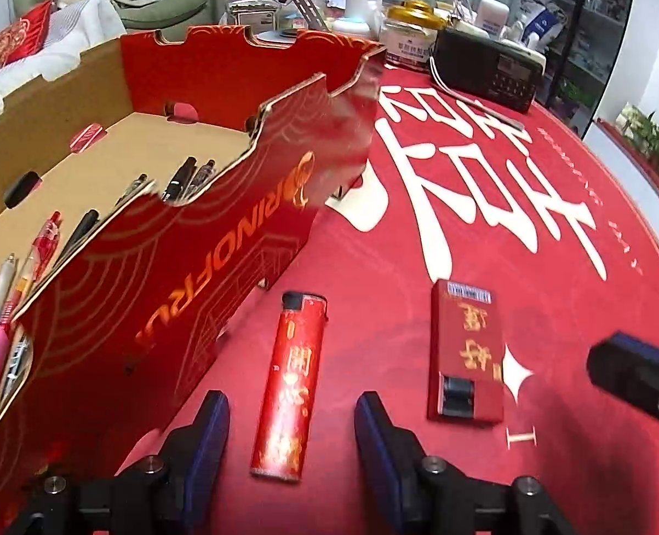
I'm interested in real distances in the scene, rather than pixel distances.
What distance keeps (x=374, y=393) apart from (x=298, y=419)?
0.095 feet

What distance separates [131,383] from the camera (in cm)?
8.0

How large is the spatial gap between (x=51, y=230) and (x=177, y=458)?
173 mm

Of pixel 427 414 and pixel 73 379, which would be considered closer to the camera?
pixel 73 379

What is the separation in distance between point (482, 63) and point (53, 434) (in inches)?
20.44

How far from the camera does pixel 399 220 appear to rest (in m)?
0.20

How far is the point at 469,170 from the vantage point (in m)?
0.25

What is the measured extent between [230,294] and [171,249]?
0.140ft

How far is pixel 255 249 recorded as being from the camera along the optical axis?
12.0cm

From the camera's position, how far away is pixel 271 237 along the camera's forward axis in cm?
12.8

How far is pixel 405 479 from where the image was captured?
71 millimetres

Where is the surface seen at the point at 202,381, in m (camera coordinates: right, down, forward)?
(-0.050, 0.045, 0.122)

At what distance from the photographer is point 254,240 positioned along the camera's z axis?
0.381 feet

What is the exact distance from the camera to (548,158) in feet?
1.03

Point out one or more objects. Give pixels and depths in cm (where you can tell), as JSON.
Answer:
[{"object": "flat red packet", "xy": [466, 350], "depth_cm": 13.3}, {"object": "cardboard box", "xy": [189, 304], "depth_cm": 9.4}, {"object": "round red table mat", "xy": [591, 499]}, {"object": "glossy red lighter", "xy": [291, 386], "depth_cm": 11.6}]

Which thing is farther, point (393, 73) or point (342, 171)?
point (393, 73)

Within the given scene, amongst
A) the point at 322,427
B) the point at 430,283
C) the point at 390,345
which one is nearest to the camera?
the point at 322,427

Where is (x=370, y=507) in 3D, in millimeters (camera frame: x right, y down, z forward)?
(18, 86, 98)
